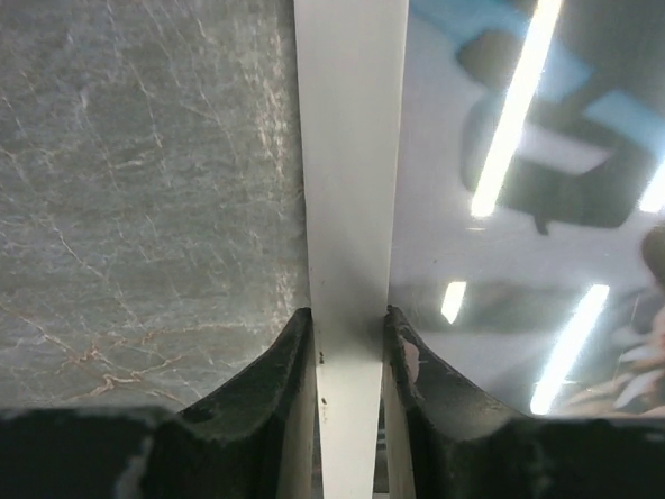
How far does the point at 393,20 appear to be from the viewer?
10.9 centimetres

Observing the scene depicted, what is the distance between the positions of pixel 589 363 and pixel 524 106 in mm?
110

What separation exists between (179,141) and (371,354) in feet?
0.309

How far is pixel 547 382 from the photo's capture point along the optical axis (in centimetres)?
18.5

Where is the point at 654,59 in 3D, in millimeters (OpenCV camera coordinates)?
(75, -44, 109)

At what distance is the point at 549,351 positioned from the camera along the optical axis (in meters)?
0.173

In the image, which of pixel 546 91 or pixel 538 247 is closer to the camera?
pixel 546 91

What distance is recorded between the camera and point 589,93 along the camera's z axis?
0.115 m

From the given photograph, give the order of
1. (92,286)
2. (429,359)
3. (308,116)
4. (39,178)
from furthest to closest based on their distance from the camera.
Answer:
(92,286)
(39,178)
(308,116)
(429,359)

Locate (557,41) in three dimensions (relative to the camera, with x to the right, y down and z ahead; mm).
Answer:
(51, -47, 108)

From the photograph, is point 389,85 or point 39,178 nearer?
point 389,85

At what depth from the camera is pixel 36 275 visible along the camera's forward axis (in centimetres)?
16.7

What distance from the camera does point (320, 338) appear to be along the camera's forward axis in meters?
0.166

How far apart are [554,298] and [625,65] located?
76 millimetres

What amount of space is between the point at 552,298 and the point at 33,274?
17.4 centimetres

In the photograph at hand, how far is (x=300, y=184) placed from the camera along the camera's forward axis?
0.140 metres

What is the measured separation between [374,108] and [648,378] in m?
0.153

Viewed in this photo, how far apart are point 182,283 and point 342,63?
0.301ft

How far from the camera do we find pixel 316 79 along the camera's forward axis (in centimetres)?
11.7

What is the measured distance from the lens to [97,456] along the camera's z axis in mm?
33

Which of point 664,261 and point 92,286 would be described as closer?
point 664,261

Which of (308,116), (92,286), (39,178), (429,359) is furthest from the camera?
(92,286)

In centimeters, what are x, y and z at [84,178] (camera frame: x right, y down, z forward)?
(-7.1, -2.0, 14.2)
